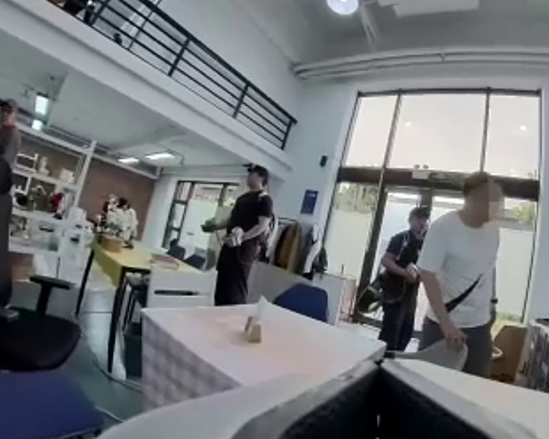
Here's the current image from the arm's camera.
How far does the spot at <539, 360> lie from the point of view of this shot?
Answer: Roughly 57.5 inches.
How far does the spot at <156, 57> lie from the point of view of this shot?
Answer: Roughly 142.1 inches.
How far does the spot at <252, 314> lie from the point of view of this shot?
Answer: Roughly 48.6 inches.
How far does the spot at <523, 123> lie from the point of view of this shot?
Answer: Roughly 114.2 inches.
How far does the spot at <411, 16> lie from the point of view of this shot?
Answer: Roughly 152.6 inches.
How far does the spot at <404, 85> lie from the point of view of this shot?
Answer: Roughly 173.8 inches.
